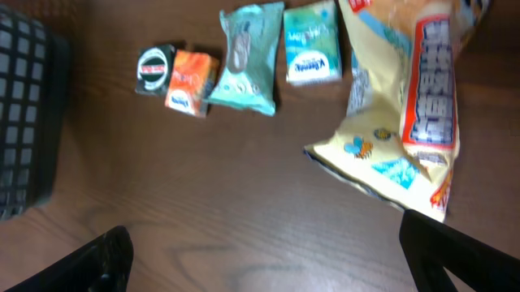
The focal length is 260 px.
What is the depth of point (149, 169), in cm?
38.2
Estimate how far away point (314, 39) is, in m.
0.248
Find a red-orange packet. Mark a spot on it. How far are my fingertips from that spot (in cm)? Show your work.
Where the fingertips would meet: pixel (257, 241), depth ≈ 9.5 cm
Red-orange packet: pixel (193, 75), depth ≈ 31.2 cm
Forward = object depth − fingertip depth = 31.2 − 9.5 = 21.7 cm
Right of the fingertips ≈ -7.5 cm
Down from the fingertips ≈ -11.7 cm
Straight-line distance = √(forward² + right² + down²) = √(21.7² + (-7.5)² + (-11.7)²) = 25.8 cm
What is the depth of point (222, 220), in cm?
32.6
